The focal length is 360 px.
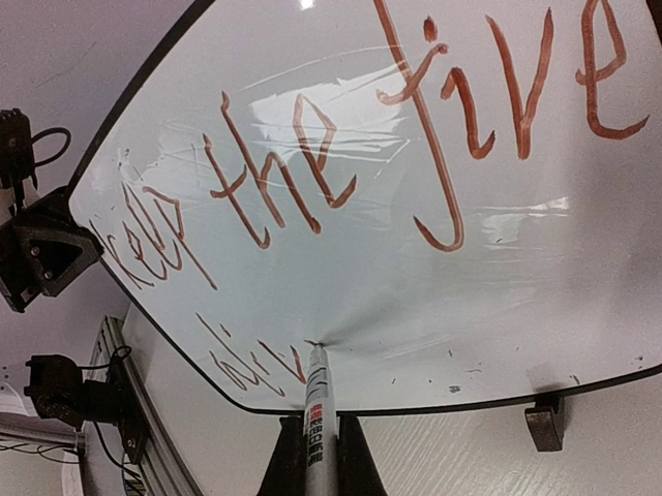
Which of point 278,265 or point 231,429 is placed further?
point 231,429

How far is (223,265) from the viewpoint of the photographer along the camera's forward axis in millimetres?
161

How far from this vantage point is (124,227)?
0.176 metres

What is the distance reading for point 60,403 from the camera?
34.0 centimetres

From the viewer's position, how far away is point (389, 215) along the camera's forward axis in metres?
0.114

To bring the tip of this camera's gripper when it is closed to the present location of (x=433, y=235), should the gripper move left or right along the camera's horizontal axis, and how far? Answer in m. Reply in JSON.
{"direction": "right", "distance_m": 0.033}

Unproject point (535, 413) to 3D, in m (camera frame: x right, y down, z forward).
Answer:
(0.091, 0.071, 0.124)

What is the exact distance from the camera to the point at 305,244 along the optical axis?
0.135 m

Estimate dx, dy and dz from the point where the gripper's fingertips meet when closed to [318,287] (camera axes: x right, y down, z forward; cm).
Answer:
(-0.5, -3.5, 5.2)

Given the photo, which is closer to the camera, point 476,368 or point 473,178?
point 473,178

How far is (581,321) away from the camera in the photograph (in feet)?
0.347

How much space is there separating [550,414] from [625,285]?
65 mm

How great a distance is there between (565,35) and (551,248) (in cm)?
6.4

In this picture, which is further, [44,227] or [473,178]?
[44,227]

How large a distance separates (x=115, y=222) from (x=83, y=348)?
0.567 meters

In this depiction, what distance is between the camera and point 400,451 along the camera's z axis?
0.192 metres

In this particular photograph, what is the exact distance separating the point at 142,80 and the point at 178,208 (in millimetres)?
59

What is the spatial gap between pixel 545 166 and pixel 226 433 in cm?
33.5

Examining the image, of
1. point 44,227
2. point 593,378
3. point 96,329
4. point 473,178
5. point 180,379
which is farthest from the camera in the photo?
point 96,329

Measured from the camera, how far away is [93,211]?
0.592ft

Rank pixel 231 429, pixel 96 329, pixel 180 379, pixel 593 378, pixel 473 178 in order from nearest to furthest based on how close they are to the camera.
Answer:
pixel 473 178 → pixel 593 378 → pixel 231 429 → pixel 180 379 → pixel 96 329

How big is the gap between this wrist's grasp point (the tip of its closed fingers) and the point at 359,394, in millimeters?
95

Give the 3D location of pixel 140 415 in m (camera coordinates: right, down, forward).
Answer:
(-0.250, 0.228, 0.404)

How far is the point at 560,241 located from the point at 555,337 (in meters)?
0.044

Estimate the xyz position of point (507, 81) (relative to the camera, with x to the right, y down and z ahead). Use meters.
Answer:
(0.047, -0.043, 0.076)

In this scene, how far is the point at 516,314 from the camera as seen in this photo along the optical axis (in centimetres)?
11.6

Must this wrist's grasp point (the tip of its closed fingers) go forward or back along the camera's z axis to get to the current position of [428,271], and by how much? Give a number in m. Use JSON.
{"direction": "forward", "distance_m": 0.027}
